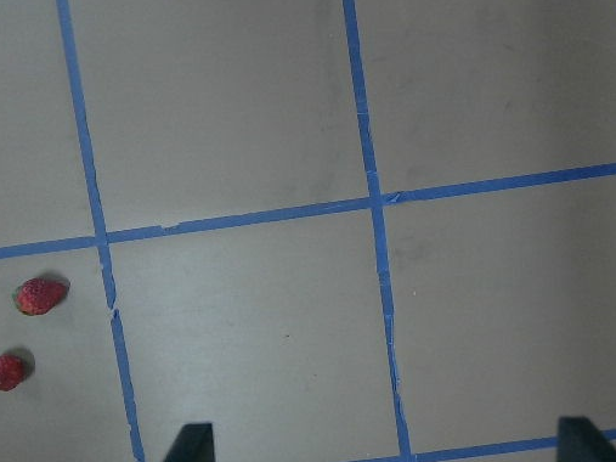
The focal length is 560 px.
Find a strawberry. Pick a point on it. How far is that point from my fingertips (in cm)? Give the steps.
Where the fingertips would meet: pixel (382, 433), depth ≈ 16.0 cm
Strawberry: pixel (39, 294), depth ≈ 47.9 cm
Forward = object depth - fingertip depth = 47.9 - 16.0 = 31.9 cm
Right of the fingertips ≈ -26.7 cm
Down from the fingertips ≈ -0.3 cm
Distance = √(forward² + right² + down²) = √(31.9² + (-26.7)² + (-0.3)²) = 41.6 cm
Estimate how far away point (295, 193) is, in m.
0.491
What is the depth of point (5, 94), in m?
0.484
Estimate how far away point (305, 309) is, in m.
0.502
